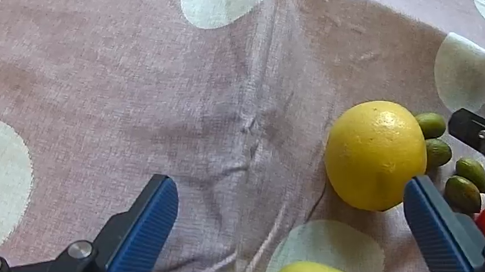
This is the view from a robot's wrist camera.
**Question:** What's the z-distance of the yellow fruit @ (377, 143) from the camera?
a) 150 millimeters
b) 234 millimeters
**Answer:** a

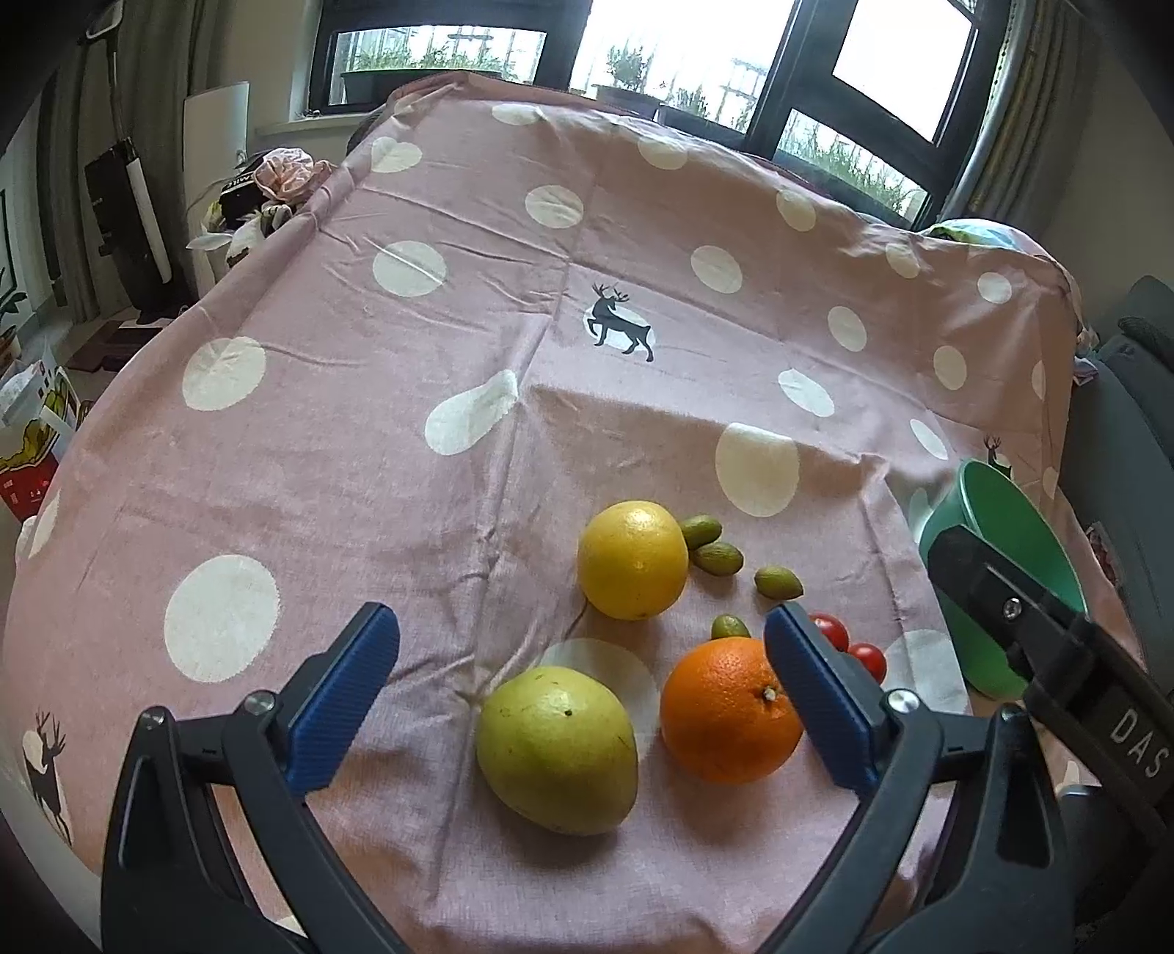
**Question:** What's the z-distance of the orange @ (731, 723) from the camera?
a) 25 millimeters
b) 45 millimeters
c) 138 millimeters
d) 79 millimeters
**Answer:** c

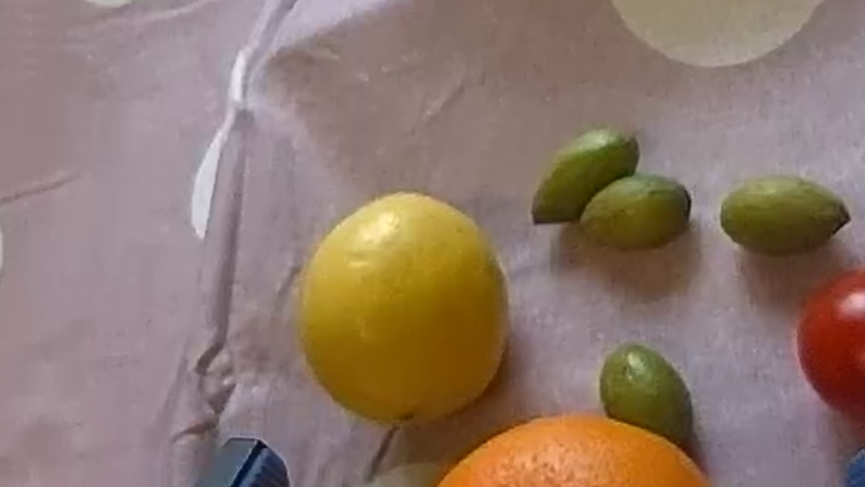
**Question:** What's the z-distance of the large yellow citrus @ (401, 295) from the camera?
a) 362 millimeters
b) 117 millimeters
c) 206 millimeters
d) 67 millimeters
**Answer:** c

